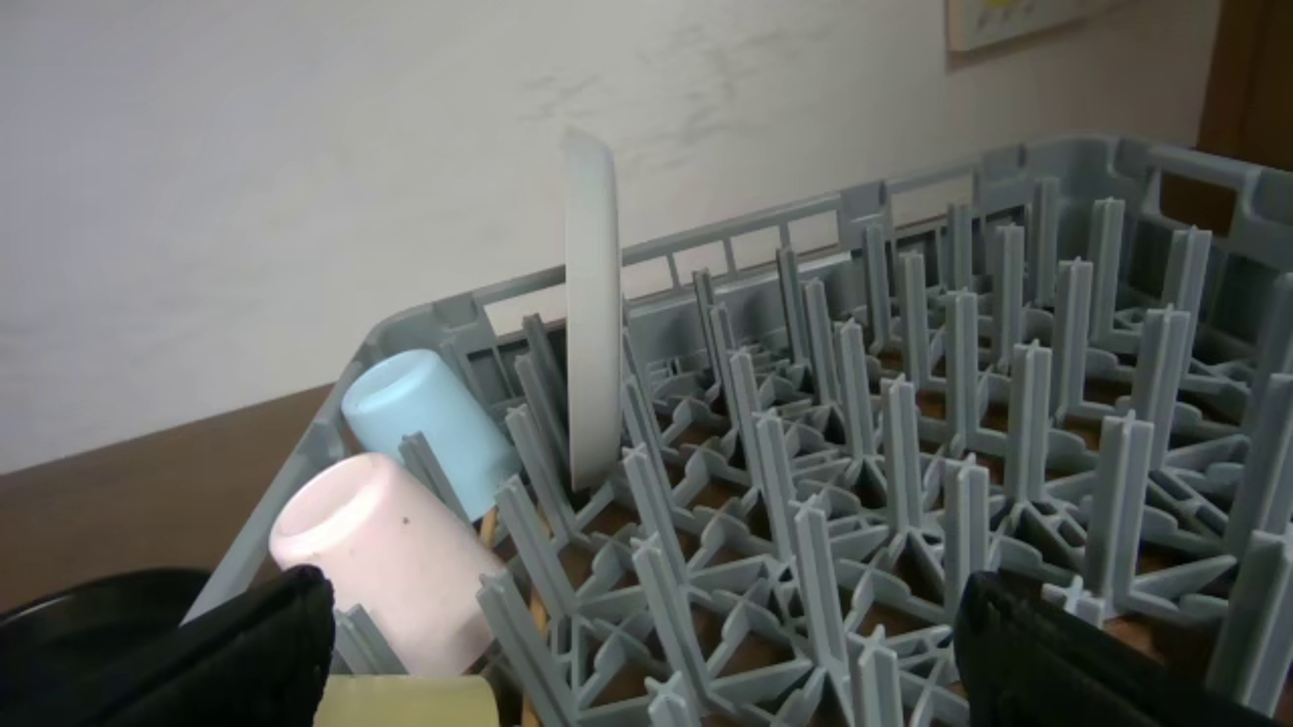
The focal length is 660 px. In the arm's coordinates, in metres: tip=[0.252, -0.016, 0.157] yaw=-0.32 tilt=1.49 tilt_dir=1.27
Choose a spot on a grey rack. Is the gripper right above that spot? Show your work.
Grey rack: pixel (1017, 421)
Where the gripper would land: below the image
Offset right in the image ~ 0.137 m
Offset up in the image ~ 0.171 m
Image right, in the arm's axes = (cos(yaw), sin(yaw)) = (cos(-0.32), sin(-0.32)) = (0.949, -0.315)
Image up, in the arm's axes = (-sin(yaw), cos(yaw)) = (0.315, 0.949)
Move = offset right * image right + offset up * image up = 0.137 * (0.949, -0.315) + 0.171 * (0.315, 0.949) = (0.184, 0.119) m
Goal = tip + move = (0.252, -0.016) + (0.184, 0.119) = (0.436, 0.103) m
Length of the move = sqrt(0.184**2 + 0.119**2) = 0.219 m
Lined up (within 0.02 m)? 0.219 >= 0.02, so no
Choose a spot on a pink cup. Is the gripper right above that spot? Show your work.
Pink cup: pixel (366, 526)
Where the gripper would land: below the image
Offset right in the image ~ -0.129 m
Offset up in the image ~ 0.124 m
Image right, in the arm's axes = (cos(yaw), sin(yaw)) = (cos(-0.32), sin(-0.32)) = (0.949, -0.315)
Image up, in the arm's axes = (-sin(yaw), cos(yaw)) = (0.315, 0.949)
Move = offset right * image right + offset up * image up = -0.129 * (0.949, -0.315) + 0.124 * (0.315, 0.949) = (-0.083, 0.158) m
Goal = tip + move = (0.252, -0.016) + (-0.083, 0.158) = (0.169, 0.142) m
Length of the move = sqrt((-0.083)**2 + 0.158**2) = 0.178 m
Lined up (within 0.02 m)? 0.178 >= 0.02, so no
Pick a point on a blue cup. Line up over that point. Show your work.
Blue cup: pixel (407, 396)
Where the gripper would land: below the image
Offset right in the image ~ -0.145 m
Offset up in the image ~ 0.221 m
Image right, in the arm's axes = (cos(yaw), sin(yaw)) = (cos(-0.32), sin(-0.32)) = (0.949, -0.315)
Image up, in the arm's axes = (-sin(yaw), cos(yaw)) = (0.315, 0.949)
Move = offset right * image right + offset up * image up = -0.145 * (0.949, -0.315) + 0.221 * (0.315, 0.949) = (-0.068, 0.255) m
Goal = tip + move = (0.252, -0.016) + (-0.068, 0.255) = (0.184, 0.239) m
Length of the move = sqrt((-0.068)**2 + 0.255**2) = 0.264 m
Lined up to begin with (within 0.02 m)? 0.264 >= 0.02, so no
